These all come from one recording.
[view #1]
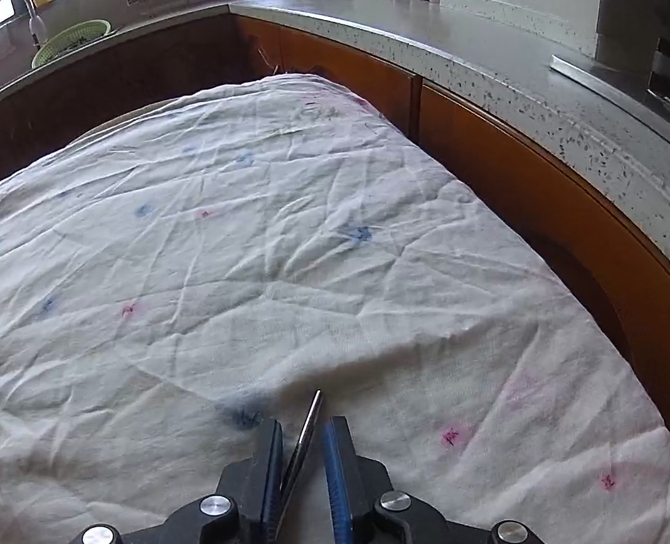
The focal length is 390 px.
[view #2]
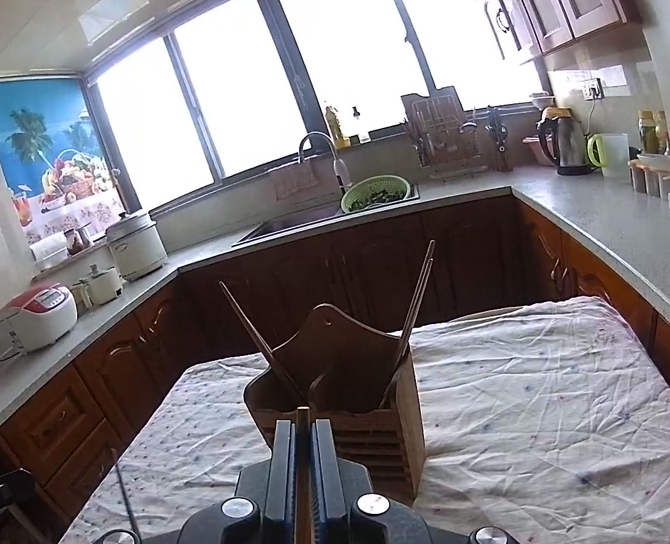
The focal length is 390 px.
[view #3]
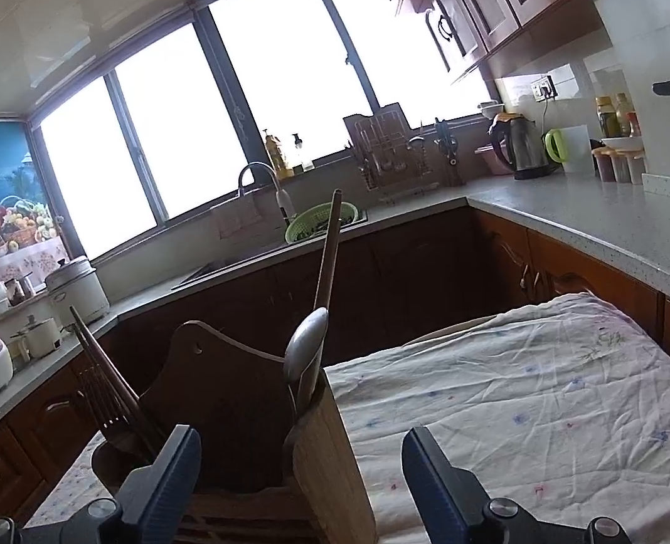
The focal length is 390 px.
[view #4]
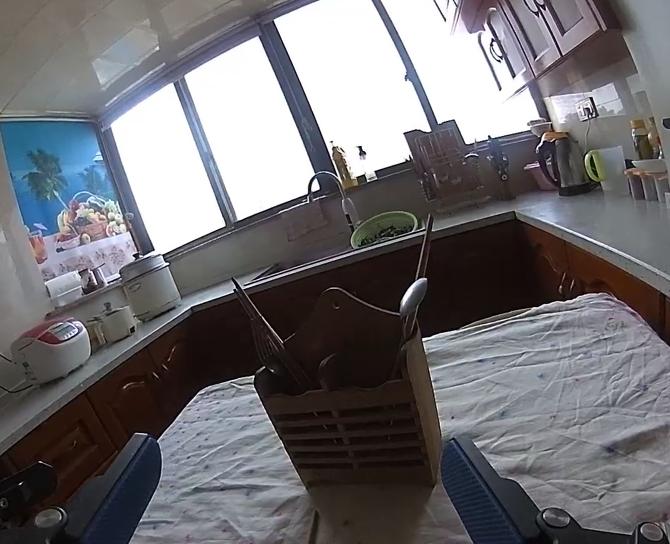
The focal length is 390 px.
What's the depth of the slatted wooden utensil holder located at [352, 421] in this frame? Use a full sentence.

The slatted wooden utensil holder located at [352, 421] appears at a camera distance of 12.4 inches.

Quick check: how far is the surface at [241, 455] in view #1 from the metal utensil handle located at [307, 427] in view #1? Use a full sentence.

Measured point to point, the surface at [241, 455] in view #1 and the metal utensil handle located at [307, 427] in view #1 are 0.9 inches apart.

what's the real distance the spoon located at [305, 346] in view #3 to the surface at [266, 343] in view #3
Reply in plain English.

Straight-line distance, the spoon located at [305, 346] in view #3 to the surface at [266, 343] in view #3: 50.6 inches.

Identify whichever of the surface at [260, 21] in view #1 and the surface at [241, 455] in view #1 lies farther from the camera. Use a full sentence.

Of the pair the surface at [260, 21] in view #1 and the surface at [241, 455] in view #1, the one farther out is the surface at [260, 21] in view #1.

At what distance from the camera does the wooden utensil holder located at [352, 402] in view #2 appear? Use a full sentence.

Along the camera's viewing axis, the wooden utensil holder located at [352, 402] in view #2 is 13.4 inches out.

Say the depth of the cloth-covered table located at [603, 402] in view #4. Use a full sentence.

Seen from the camera, the cloth-covered table located at [603, 402] in view #4 lies at a depth of 12.3 inches.

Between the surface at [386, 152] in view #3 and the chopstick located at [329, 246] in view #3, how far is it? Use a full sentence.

In the real scene, the chopstick located at [329, 246] in view #3 and the surface at [386, 152] in view #3 are separated by 59.3 inches, point to point.

